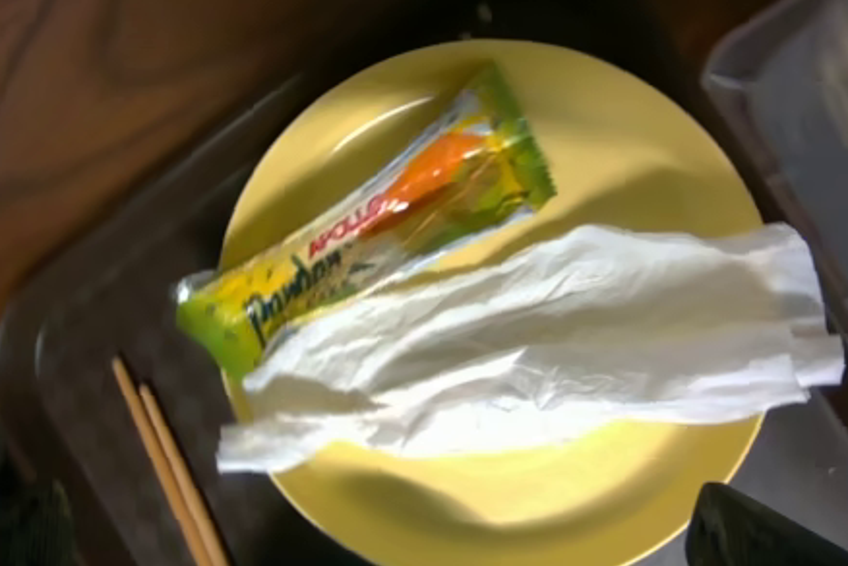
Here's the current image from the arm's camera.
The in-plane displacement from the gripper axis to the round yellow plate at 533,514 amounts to 59 millimeters right and 94 millimeters down.
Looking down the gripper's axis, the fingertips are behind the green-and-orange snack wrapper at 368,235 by 138 millimeters.
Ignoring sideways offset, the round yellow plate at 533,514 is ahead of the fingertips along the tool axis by 106 millimeters.
